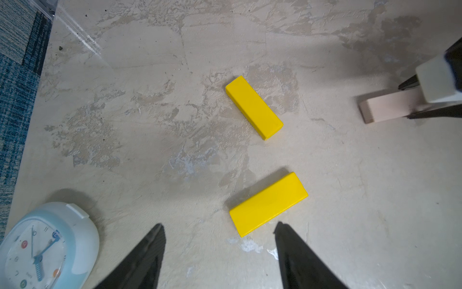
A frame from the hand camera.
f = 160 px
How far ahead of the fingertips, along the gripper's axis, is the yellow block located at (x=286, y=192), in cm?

About 8.3 cm.

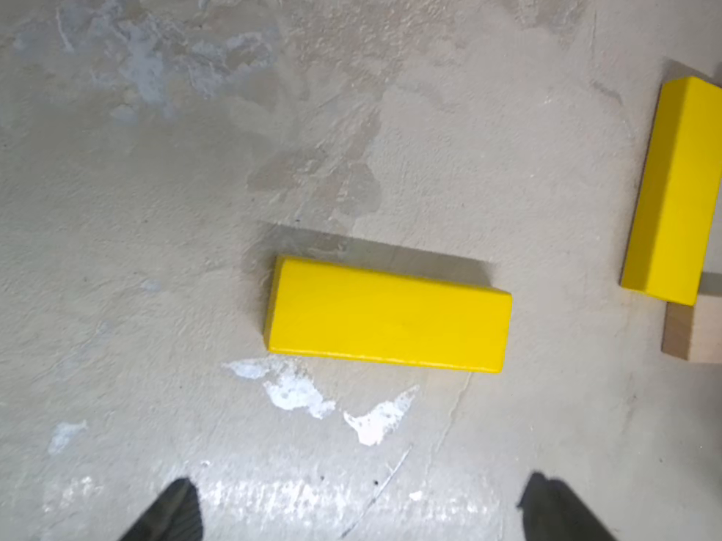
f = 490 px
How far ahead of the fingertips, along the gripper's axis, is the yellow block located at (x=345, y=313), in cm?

About 7.8 cm.

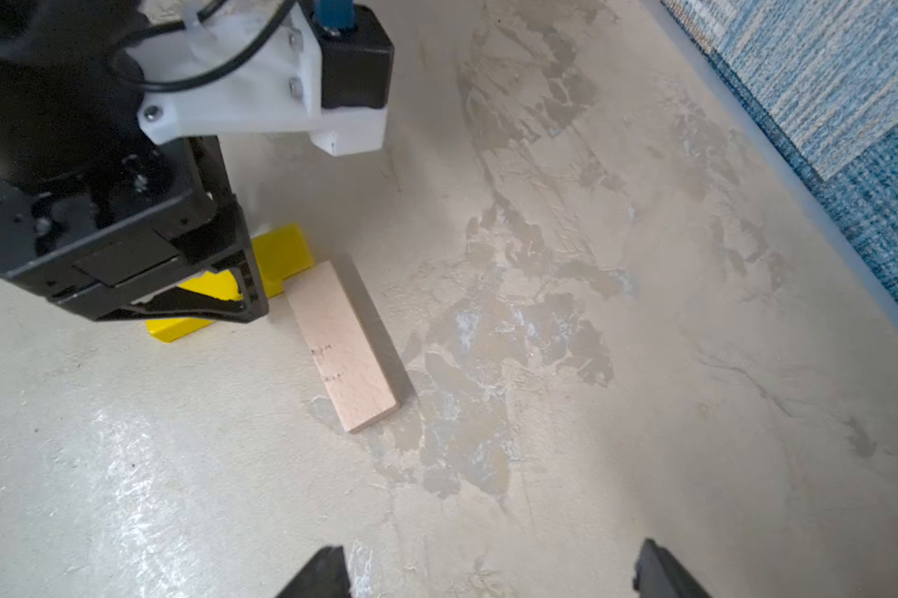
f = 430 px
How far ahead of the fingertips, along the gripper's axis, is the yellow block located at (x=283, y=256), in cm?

About 17.8 cm.

